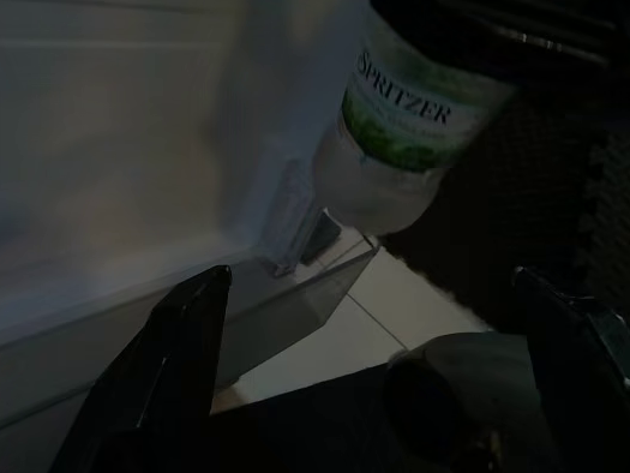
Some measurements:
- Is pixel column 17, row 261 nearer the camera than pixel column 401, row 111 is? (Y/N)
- N
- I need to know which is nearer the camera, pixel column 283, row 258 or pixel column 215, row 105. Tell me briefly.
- Pixel column 215, row 105 is in front.
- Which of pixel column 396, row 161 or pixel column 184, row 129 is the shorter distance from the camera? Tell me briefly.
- Pixel column 396, row 161, I think.
